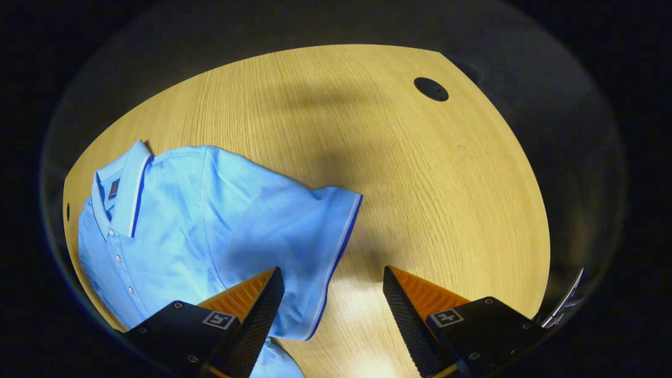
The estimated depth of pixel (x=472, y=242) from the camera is 15.2 cm.
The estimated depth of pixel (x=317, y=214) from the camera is 14.8 cm.
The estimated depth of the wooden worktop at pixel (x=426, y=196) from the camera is 16.0 cm.
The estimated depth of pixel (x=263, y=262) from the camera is 13.6 cm.
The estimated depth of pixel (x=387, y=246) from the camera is 14.7 cm.
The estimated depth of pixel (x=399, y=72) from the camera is 20.9 cm.
